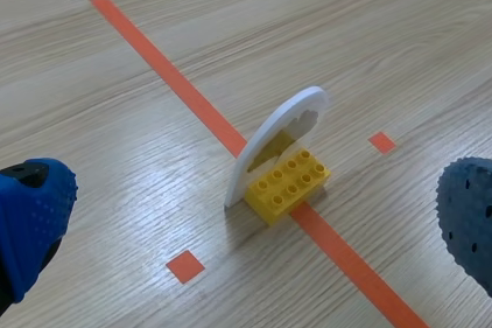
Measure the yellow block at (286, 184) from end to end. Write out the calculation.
Real span ≈ 6.4 cm
Endpoints: (255, 210), (316, 160)
Span in the image = √((316 - 255)² + (210 - 160)²) = 79 px
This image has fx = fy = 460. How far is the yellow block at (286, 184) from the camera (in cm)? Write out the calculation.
Distance from the camera = focal length × real span / span in the image = 460 × 6.4 / 79 = 37.3 cm
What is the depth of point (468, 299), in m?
0.328
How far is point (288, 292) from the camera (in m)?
0.318
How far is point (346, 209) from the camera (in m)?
0.364
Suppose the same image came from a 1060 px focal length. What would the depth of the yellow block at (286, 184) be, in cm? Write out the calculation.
Distance from the camera = focal length × real span / span in the image = 1060 × 6.4 / 79 = 85.9 cm
